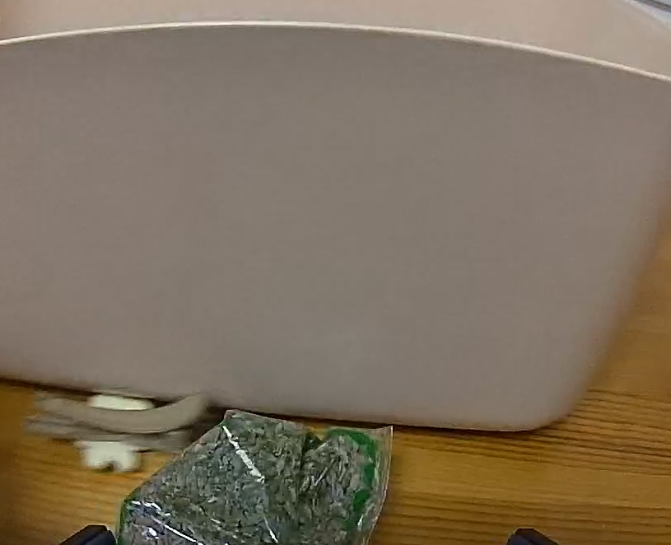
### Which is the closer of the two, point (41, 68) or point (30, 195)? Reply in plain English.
In the comparison between point (41, 68) and point (30, 195), the closer to the camera is point (41, 68).

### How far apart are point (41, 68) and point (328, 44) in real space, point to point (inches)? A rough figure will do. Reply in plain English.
The 3D distance between point (41, 68) and point (328, 44) comes to 2 inches.

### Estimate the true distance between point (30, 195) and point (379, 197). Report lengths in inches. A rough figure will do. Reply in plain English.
Point (379, 197) lies at a distance from point (30, 195) of about 3 inches.

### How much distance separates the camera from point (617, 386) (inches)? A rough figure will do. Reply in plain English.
The distance from the camera to point (617, 386) is 8 inches.

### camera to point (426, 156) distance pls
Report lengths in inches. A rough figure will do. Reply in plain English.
Along the camera's viewing axis, point (426, 156) is 5 inches out.

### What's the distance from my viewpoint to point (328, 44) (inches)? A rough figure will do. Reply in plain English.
The depth of point (328, 44) is 4 inches.

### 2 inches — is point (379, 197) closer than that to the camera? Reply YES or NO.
NO

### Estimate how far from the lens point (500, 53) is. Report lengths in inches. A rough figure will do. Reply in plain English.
The camera sees point (500, 53) at a depth of 4 inches.

